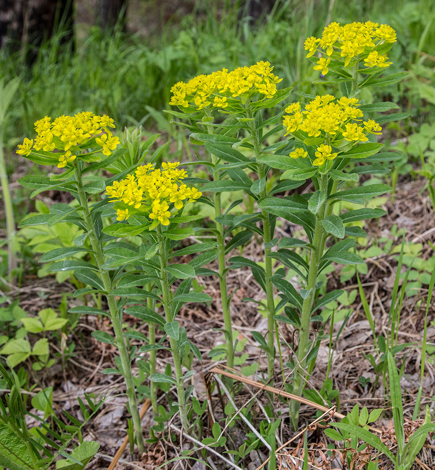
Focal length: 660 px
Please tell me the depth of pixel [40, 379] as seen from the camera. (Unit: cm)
90.0 centimetres
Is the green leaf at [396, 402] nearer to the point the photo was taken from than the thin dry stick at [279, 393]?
Yes
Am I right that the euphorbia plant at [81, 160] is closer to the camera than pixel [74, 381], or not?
Yes
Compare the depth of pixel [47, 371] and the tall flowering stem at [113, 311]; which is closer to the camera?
The tall flowering stem at [113, 311]
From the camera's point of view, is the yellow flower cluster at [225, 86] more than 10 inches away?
Yes
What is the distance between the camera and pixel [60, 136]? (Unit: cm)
62.3 centimetres
